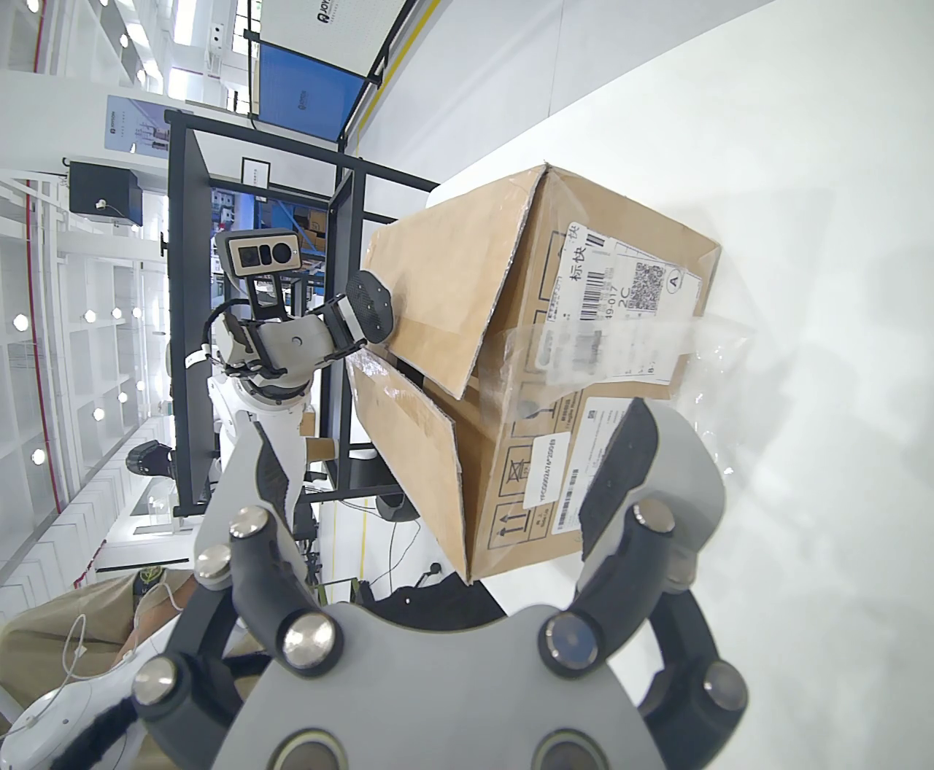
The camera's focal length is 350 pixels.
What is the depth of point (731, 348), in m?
0.239
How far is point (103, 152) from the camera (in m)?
2.383
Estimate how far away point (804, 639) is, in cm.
19.5
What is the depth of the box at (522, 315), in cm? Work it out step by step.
True size ≈ 23.9 cm
Edges: (424, 519), (588, 181)
Size in the image = √((588 - 424)² + (519 - 181)²) = 376 px
Depth = focal length × true size / size in the image = 350 × 23.9 / 376 = 22.2 cm
